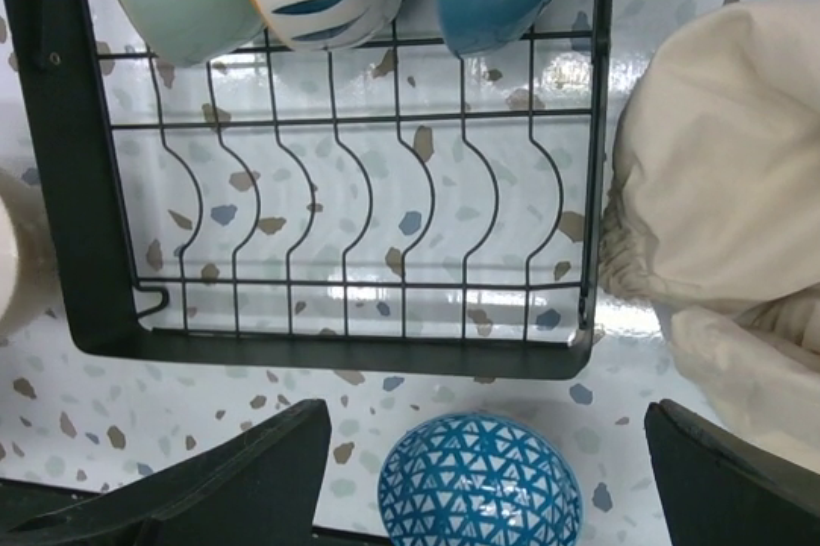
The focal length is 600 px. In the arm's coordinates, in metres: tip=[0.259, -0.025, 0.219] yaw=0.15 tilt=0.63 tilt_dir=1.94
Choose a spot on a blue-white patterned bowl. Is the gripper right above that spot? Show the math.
Blue-white patterned bowl: pixel (316, 6)
Spot straight below the gripper: (544, 275)
Error right in the picture ≈ -0.088 m
Error up in the picture ≈ 0.122 m
Picture right, in the arm's axes = (cos(yaw), sin(yaw)) = (cos(0.15), sin(0.15)) = (0.989, 0.149)
Picture up, in the arm's axes = (-sin(yaw), cos(yaw)) = (-0.149, 0.989)
Move = error right · picture right + error up · picture up = -0.088 · (0.989, 0.149) + 0.122 · (-0.149, 0.989) = (-0.105, 0.108) m
Goal = tip + move = (0.259, -0.025) + (-0.105, 0.108) = (0.154, 0.083) m
Distance to move = √((-0.105)² + 0.108²) = 0.151 m
Lined up (within 0.02 m)? 0.151 ≥ 0.02, so no
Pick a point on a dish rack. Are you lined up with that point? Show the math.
Dish rack: pixel (382, 203)
Spot straight below the gripper: (544, 275)
Error right in the picture ≈ -0.096 m
Error up in the picture ≈ 0.041 m
Picture right, in the arm's axes = (cos(yaw), sin(yaw)) = (cos(0.15), sin(0.15)) = (0.989, 0.149)
Picture up, in the arm's axes = (-sin(yaw), cos(yaw)) = (-0.149, 0.989)
Move = error right · picture right + error up · picture up = -0.096 · (0.989, 0.149) + 0.041 · (-0.149, 0.989) = (-0.101, 0.026) m
Goal = tip + move = (0.259, -0.025) + (-0.101, 0.026) = (0.158, 0.001) m
Distance to move = √((-0.101)² + 0.026²) = 0.104 m
Lined up (within 0.02 m)? 0.104 ≥ 0.02, so no
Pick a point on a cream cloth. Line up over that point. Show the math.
Cream cloth: pixel (790, 146)
Spot straight below the gripper: (544, 275)
Error right in the picture ≈ 0.109 m
Error up in the picture ≈ 0.070 m
Picture right, in the arm's axes = (cos(yaw), sin(yaw)) = (cos(0.15), sin(0.15)) = (0.989, 0.149)
Picture up, in the arm's axes = (-sin(yaw), cos(yaw)) = (-0.149, 0.989)
Move = error right · picture right + error up · picture up = 0.109 · (0.989, 0.149) + 0.070 · (-0.149, 0.989) = (0.097, 0.085) m
Goal = tip + move = (0.259, -0.025) + (0.097, 0.085) = (0.356, 0.060) m
Distance to move = √(0.097² + 0.085²) = 0.129 m
Already lined up (within 0.02 m)? 0.129 ≥ 0.02, so no
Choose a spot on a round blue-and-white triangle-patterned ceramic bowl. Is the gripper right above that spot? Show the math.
Round blue-and-white triangle-patterned ceramic bowl: pixel (481, 502)
Spot straight below the gripper: (544, 275)
Error right in the picture ≈ -0.037 m
Error up in the picture ≈ -0.148 m
Picture right, in the arm's axes = (cos(yaw), sin(yaw)) = (cos(0.15), sin(0.15)) = (0.989, 0.149)
Picture up, in the arm's axes = (-sin(yaw), cos(yaw)) = (-0.149, 0.989)
Move = error right · picture right + error up · picture up = -0.037 · (0.989, 0.149) + (-0.148) · (-0.149, 0.989) = (-0.015, -0.152) m
Goal = tip + move = (0.259, -0.025) + (-0.015, -0.152) = (0.244, -0.177) m
Distance to move = √((-0.015)² + (-0.152)²) = 0.153 m
Lined up (within 0.02 m)? 0.153 ≥ 0.02, so no
